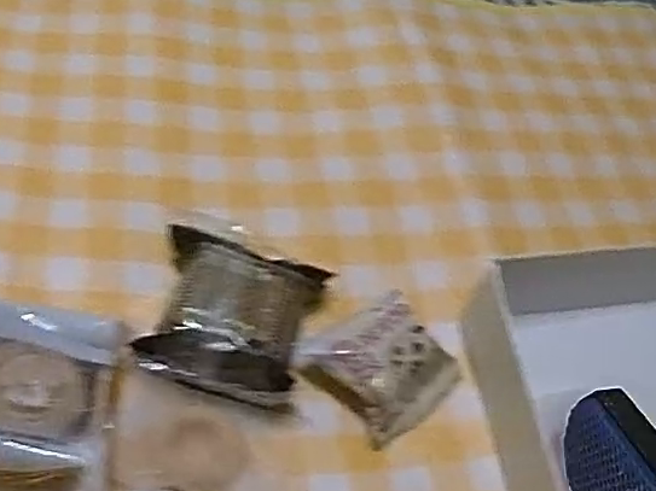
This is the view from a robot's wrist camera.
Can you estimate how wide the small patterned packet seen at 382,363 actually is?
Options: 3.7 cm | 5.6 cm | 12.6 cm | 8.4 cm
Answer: 5.6 cm
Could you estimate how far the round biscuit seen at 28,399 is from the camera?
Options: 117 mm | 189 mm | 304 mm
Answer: 304 mm
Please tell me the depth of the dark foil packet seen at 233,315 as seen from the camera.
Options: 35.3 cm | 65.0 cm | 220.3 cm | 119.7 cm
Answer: 35.3 cm
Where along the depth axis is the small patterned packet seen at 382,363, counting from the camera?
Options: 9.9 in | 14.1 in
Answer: 14.1 in
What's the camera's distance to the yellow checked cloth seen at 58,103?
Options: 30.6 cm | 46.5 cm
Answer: 46.5 cm
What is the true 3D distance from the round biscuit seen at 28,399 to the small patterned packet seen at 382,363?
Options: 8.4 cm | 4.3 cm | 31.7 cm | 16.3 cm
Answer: 16.3 cm
